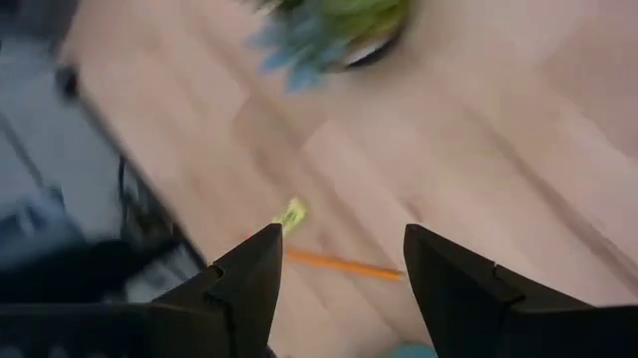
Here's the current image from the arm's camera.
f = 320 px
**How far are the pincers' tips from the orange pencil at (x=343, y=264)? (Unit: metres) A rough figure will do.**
~0.22 m

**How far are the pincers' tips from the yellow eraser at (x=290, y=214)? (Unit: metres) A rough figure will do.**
~0.23 m

